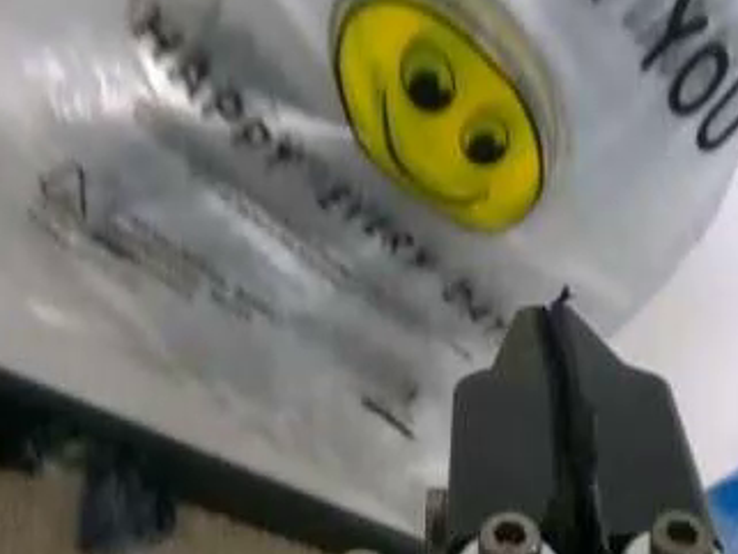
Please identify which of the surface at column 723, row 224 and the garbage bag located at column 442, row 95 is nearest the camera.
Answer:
the garbage bag located at column 442, row 95
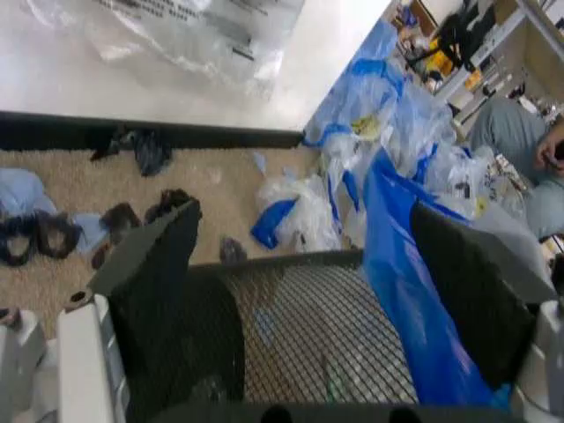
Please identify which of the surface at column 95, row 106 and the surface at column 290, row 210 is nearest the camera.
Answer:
the surface at column 95, row 106
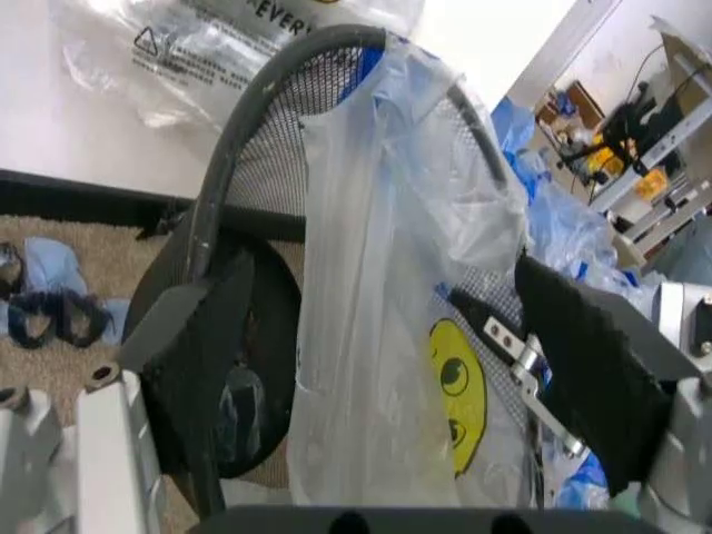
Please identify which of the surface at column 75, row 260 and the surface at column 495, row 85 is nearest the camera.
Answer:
the surface at column 75, row 260
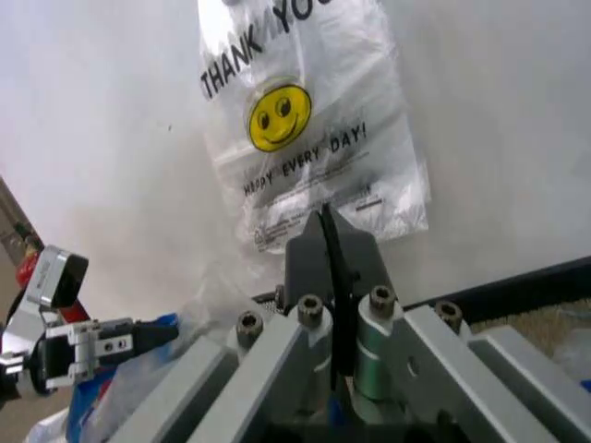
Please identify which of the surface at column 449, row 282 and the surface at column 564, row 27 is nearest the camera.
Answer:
the surface at column 564, row 27
